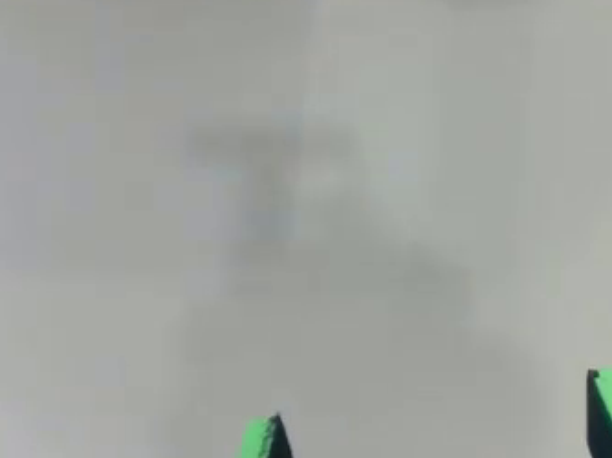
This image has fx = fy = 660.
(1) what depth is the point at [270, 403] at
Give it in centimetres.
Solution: 34.9 centimeters
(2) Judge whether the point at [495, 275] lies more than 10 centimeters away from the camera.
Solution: yes
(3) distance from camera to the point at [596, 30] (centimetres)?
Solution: 32.1 centimeters
